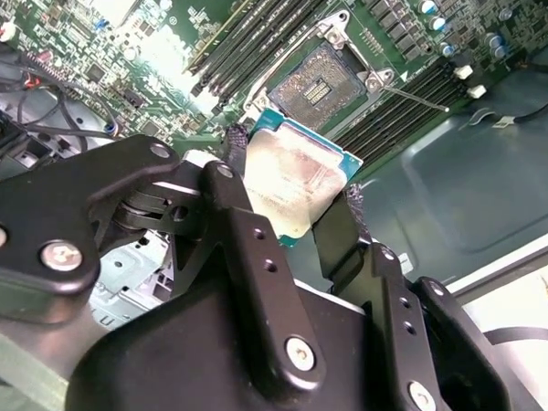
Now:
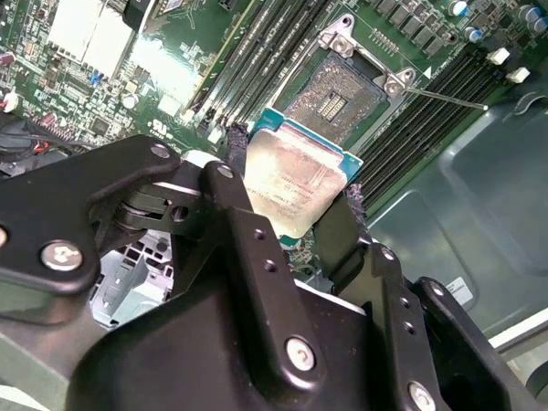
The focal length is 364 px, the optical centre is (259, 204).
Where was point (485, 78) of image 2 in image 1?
[450, 89]
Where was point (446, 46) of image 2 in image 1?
[422, 55]
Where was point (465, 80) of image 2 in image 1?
[434, 88]
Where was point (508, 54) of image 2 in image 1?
[471, 71]
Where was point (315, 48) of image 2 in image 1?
[311, 36]
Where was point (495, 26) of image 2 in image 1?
[465, 45]
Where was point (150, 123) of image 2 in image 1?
[145, 78]
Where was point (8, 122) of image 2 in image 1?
[1, 52]
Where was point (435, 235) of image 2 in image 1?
[389, 218]
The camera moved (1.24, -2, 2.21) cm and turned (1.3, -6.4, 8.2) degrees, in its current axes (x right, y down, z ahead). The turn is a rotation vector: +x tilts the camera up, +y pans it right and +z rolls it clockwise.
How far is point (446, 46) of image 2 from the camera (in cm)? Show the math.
In image 1: (422, 55)
Lens distortion: small
Corrected for the turn = (422, 55) rotated by (-1.3, 6.4, -8.2) degrees = (447, 31)
Disparity in y = 31 - 46 = -15 px
Pixels from centre = 31 - 204 = -173 px
Depth = (focal length · move down - pixels from centre · move ahead) / disparity = (364 · (-2) - (-173) · 2.21) / (-15) = (-728 - (-382.33)) / (-15) = -345.67 / (-15) = 23.0 cm
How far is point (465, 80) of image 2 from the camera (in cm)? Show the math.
In image 1: (434, 88)
Lens distortion: small
Corrected for the turn = (434, 88) rotated by (-1.3, 6.4, -8.2) degrees = (466, 62)
Disparity in y = 62 - 80 = -18 px
Pixels from centre = 62 - 204 = -142 px
Depth = (focal length · move down - pixels from centre · move ahead) / disparity = (364 · (-2) - (-142) · 2.21) / (-18) = (-728 - (-313.82)) / (-18) = -414.18 / (-18) = 23.0 cm
